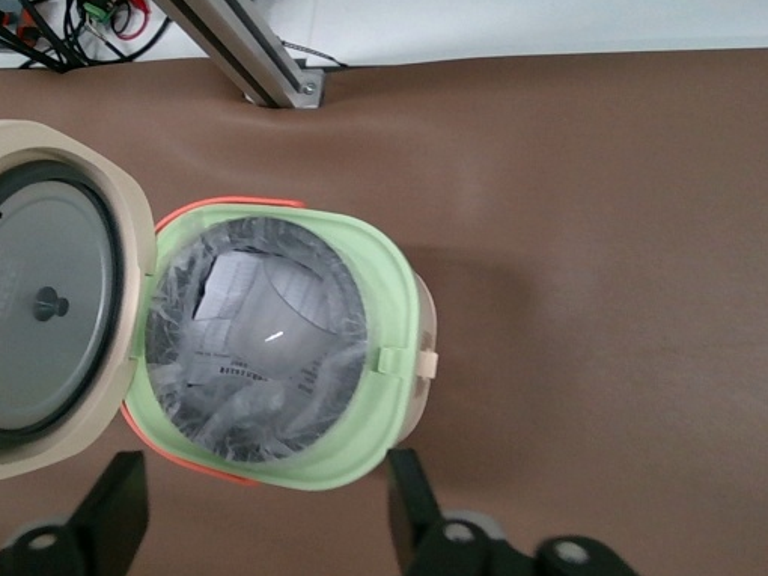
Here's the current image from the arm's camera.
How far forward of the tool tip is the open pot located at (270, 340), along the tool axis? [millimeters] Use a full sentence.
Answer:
Depth-wise, along the approach, the open pot located at (270, 340) lies in front of the fingers by 161 mm.
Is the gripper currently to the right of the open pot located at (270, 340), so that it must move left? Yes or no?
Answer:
Yes
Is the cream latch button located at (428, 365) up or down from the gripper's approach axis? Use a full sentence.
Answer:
For pointing at the cream latch button located at (428, 365), the required vertical shift in gripper coordinates is down.
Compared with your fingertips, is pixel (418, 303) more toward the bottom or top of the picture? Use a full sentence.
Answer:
Pixel (418, 303) is nearer the top of the picture than the fingertips.
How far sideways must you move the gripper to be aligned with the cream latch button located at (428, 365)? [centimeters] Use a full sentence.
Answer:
Seen from the wrist camera, the cream latch button located at (428, 365) is offset from the fingertips by 7.9 cm to the right.
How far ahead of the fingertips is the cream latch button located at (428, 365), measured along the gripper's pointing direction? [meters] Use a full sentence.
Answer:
Depth-wise, along the approach, the cream latch button located at (428, 365) lies in front of the fingers by 0.181 m.
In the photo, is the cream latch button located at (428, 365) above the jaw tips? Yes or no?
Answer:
Yes.
